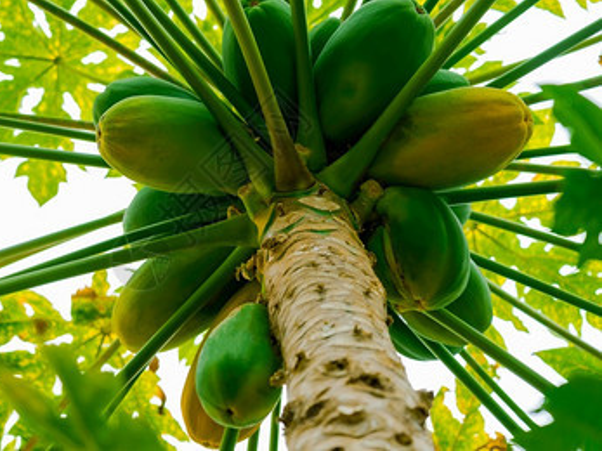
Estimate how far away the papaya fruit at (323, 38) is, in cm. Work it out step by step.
Endpoints: (340, 18), (312, 61)
Physical span ≈ 15.4 cm
Apparent span = √((340 − 312)² + (61 − 18)²) = 51 px
Focal length ≈ 820 px
Distance from the camera = focal length × physical span ÷ apparent span = 820 × 15.4 ÷ 51 = 247.6 cm
